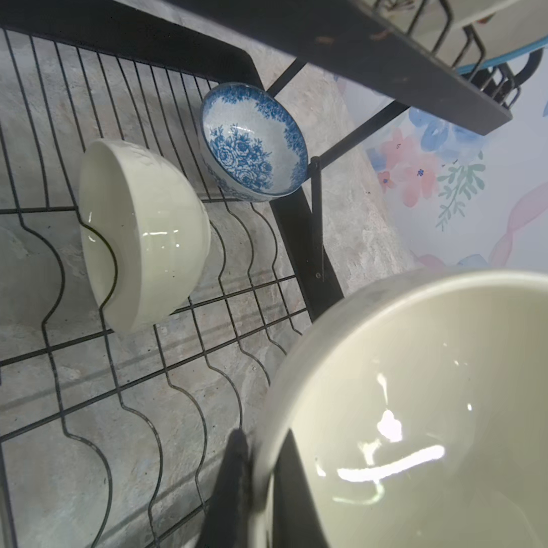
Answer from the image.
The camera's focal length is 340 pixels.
- Would a person carrying the blue-patterned bowl at (254, 152) over to the white bowl at (140, 204) have to move it toward the right or the left side of the photo?
- left
- In the picture, is the white bowl at (140, 204) further left or further right than the dish rack at (52, 68)?
- right
- Does the blue-patterned bowl at (254, 152) exceed the width that fits between gripper fingers opened to 53mm?
- yes
- What is the depth of the blue-patterned bowl at (254, 152) relative to the white bowl at (140, 204), as seen from the camera: farther or closer?
- farther
